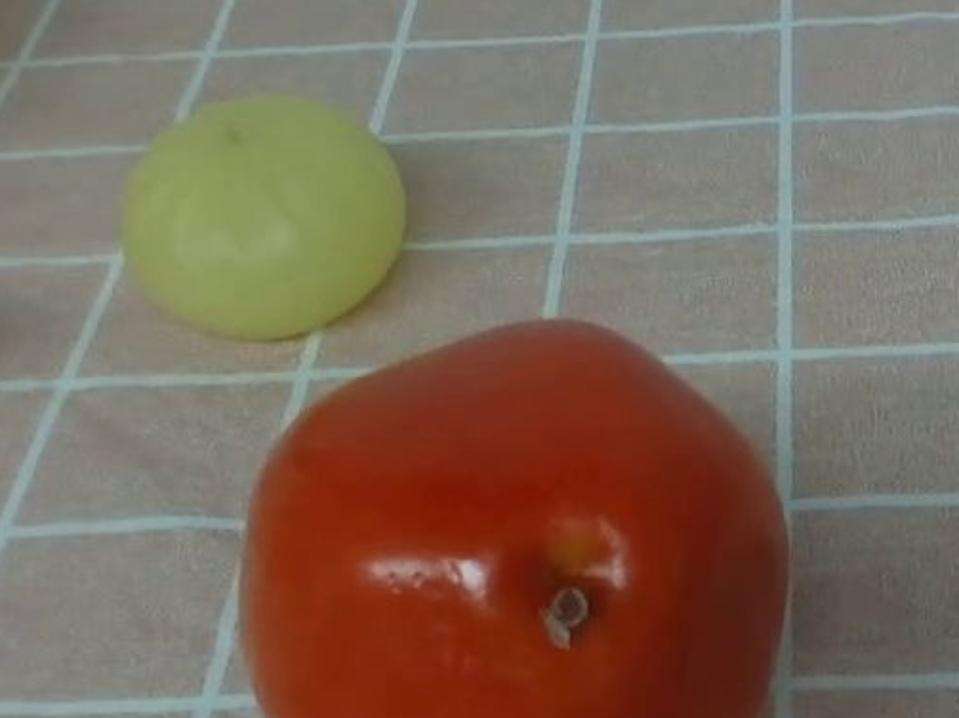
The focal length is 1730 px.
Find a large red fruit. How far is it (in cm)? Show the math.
Position in the image: (517, 518)
Opposite edges: (262, 705), (768, 478)
Span in the image = √((768 − 262)² + (705 − 478)²) = 555 px
Real span ≈ 7.7 cm
Depth = focal length × real span ÷ span in the image = 1730 × 7.7 ÷ 555 = 24.0 cm
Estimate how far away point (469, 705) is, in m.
0.222
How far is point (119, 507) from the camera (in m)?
0.328
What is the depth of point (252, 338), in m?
0.352
